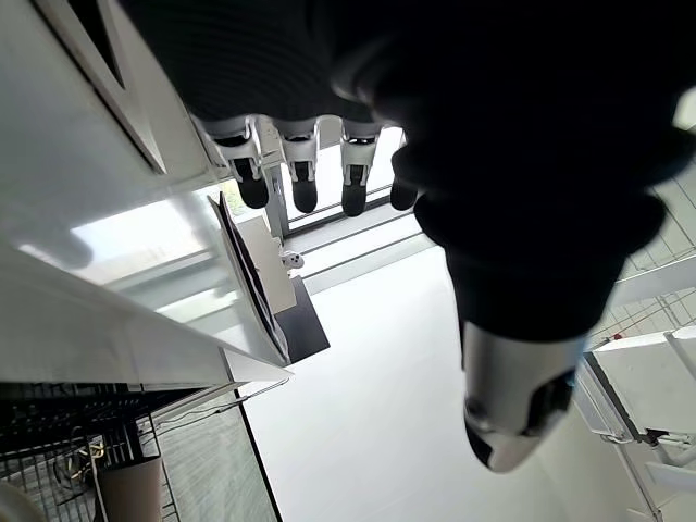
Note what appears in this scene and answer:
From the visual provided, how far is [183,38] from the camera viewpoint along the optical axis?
6.4 centimetres

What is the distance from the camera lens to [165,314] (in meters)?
0.09

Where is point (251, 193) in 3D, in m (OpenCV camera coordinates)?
(-0.051, -0.045, 0.171)

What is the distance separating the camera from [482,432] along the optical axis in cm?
8.3

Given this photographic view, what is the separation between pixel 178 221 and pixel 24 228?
0.14 m

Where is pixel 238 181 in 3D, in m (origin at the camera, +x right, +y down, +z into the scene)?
(-0.055, -0.048, 0.164)

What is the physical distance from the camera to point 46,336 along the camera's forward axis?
6.4 centimetres

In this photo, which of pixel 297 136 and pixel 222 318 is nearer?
pixel 297 136

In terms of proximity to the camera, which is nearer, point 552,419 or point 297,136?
point 552,419

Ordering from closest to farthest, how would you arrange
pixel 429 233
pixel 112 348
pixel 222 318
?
1. pixel 429 233
2. pixel 112 348
3. pixel 222 318

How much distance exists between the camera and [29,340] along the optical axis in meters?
0.06

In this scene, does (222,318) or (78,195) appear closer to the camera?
(78,195)

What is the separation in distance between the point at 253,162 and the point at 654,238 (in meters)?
0.15

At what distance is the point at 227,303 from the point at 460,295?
190mm

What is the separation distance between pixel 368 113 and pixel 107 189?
2.99 inches

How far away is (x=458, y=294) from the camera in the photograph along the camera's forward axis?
0.07m

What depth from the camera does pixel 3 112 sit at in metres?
0.06

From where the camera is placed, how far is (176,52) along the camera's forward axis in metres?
0.07

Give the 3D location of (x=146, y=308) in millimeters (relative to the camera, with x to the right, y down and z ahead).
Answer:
(-47, 6, 77)

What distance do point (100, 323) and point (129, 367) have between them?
0.04 metres

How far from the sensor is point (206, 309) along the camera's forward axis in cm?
13.9

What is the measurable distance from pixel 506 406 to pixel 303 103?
0.09 metres

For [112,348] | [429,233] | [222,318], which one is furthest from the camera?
[222,318]
